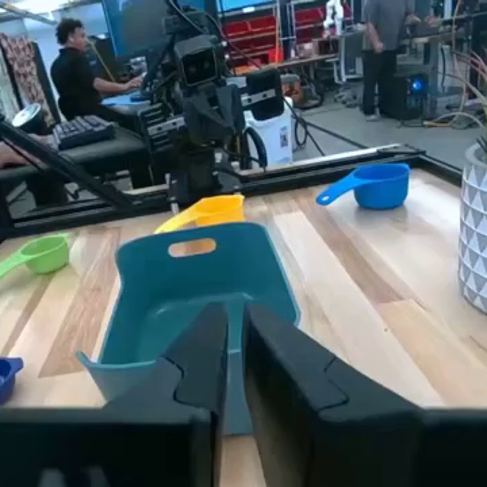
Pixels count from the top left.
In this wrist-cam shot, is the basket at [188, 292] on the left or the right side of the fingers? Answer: left
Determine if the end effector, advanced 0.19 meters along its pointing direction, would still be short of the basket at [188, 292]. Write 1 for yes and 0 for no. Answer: 1
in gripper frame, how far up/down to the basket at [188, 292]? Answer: down by 0.147 meters
